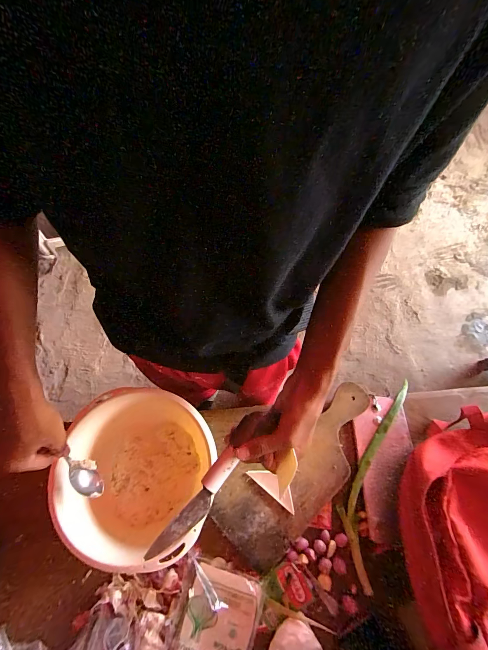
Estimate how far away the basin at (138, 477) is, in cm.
51.3
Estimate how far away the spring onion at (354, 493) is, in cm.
56.8
